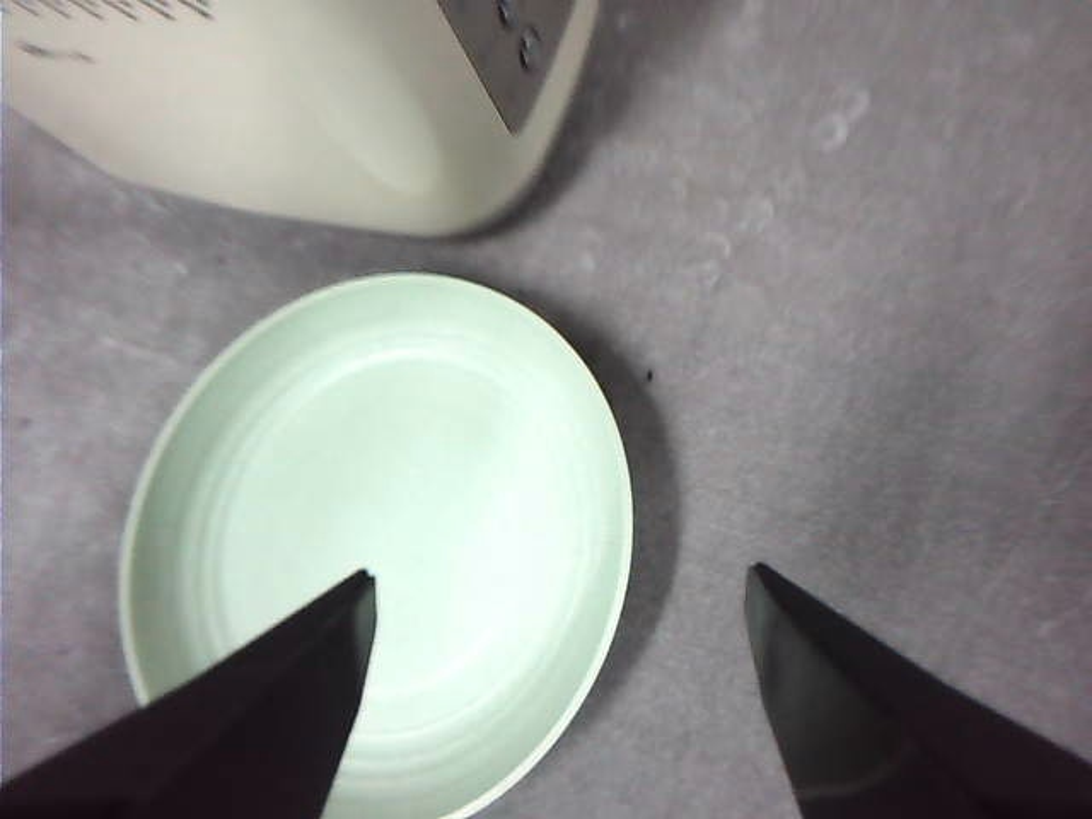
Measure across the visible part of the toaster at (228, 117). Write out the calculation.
Real size ≈ 23.1 cm
Edge pixels: (26, 117), (562, 117)
Size in pixels = 562 - 26 = 536 px
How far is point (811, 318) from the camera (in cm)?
27.7
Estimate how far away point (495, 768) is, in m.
0.240
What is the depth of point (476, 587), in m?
0.279
